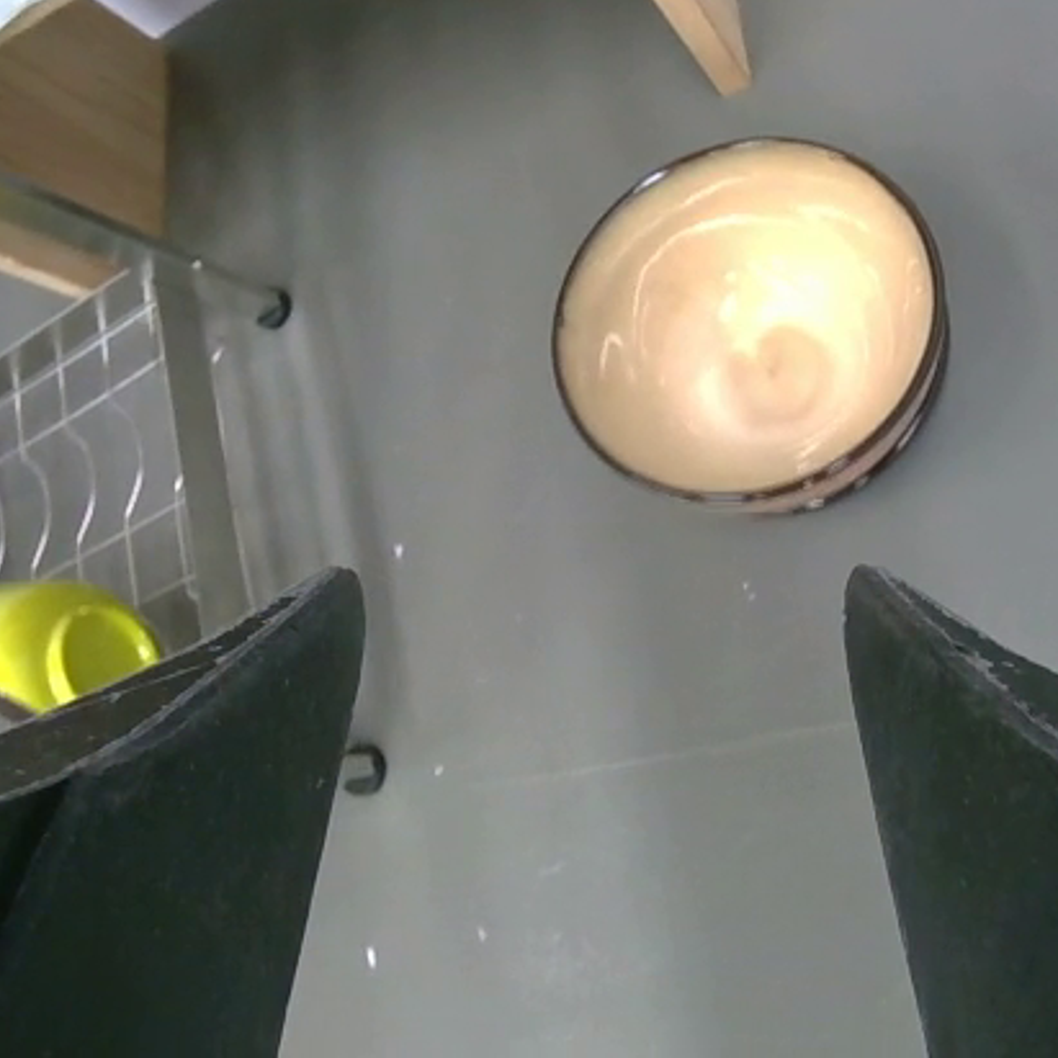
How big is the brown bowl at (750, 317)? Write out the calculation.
Physical span ~ 13.0 cm
Edges: (554, 326), (946, 326)
Span in pixels = 946 - 554 = 392 px
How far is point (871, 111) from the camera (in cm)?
43.4
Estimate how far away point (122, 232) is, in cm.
47.3
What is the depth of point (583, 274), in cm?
35.5
